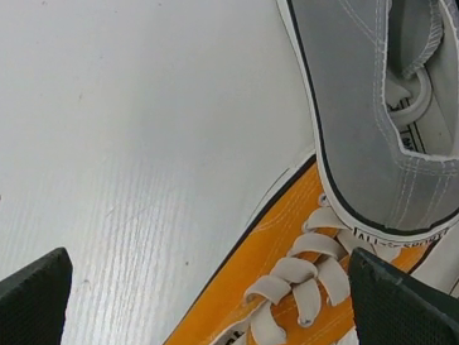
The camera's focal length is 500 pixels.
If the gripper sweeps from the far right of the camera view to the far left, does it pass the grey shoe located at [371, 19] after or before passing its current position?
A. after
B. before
B.
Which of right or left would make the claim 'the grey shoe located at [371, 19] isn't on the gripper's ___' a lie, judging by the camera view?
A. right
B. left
A.
